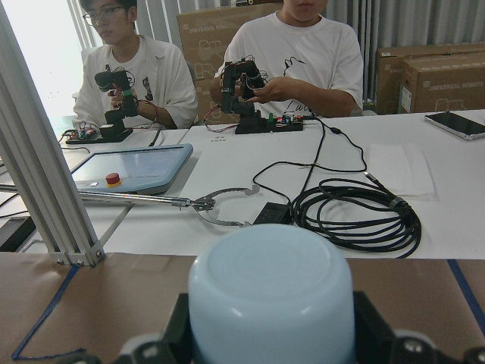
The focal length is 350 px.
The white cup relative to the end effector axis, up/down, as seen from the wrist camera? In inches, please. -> up 1.1 inches
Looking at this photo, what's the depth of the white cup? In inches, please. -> about 4.2 inches
